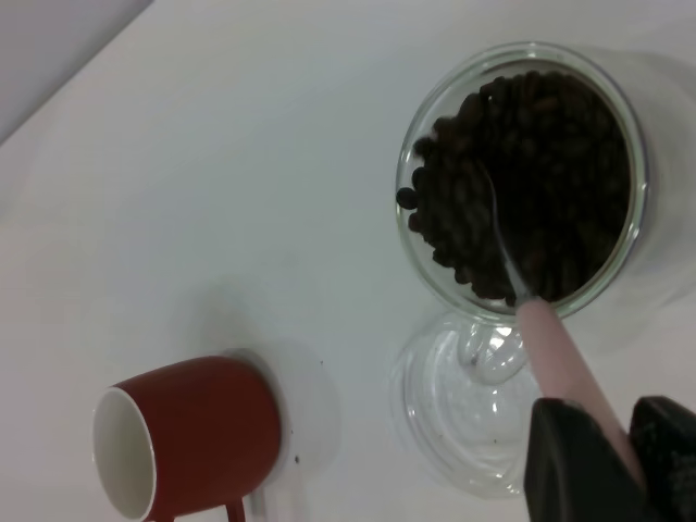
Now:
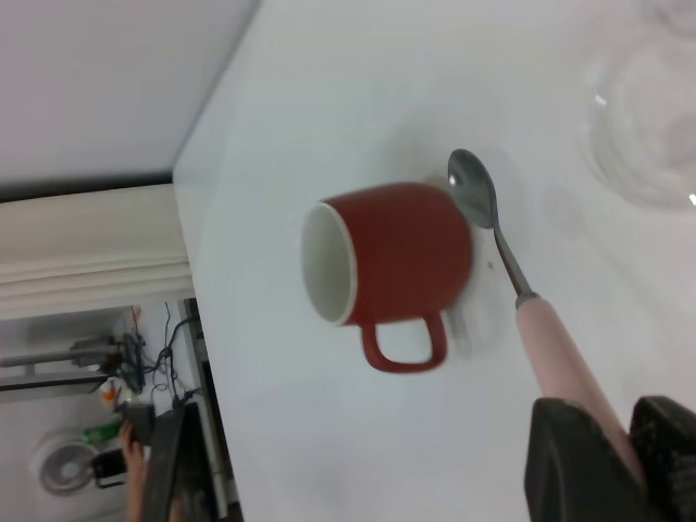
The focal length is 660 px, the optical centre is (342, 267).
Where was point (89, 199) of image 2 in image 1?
out of view
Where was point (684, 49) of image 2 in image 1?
[491, 349]
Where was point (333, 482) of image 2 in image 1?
out of view
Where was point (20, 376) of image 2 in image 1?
out of view
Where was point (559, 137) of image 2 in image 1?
[375, 372]
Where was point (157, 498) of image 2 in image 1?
out of view
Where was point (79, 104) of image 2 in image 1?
out of view
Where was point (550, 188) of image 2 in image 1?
[362, 415]
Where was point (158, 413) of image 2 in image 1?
out of view
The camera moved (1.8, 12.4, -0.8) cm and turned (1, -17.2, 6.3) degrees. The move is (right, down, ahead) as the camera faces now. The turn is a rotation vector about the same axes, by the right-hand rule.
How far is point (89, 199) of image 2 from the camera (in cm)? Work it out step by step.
Match in image 1: out of view, so can't triangulate
Depth by eye ≈ 96.3 cm
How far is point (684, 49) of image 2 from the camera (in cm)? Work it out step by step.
Match in image 1: (491, 349)
Lens distortion: small
With the camera's turn undone = (491, 349) rotated by (-1, 17.2, -6.3) degrees = (733, 341)
Shift in y = 341 - 49 = 292 px
Pixels from centre = 341 - 267 = 74 px
Depth = (focal length · move down - pixels from centre · move ahead) / shift = (660 · 12.4 - 74 · (-0.8)) / 292 = (8184 - (-59.2)) / 292 = 8243.2 / 292 = 28.2 cm
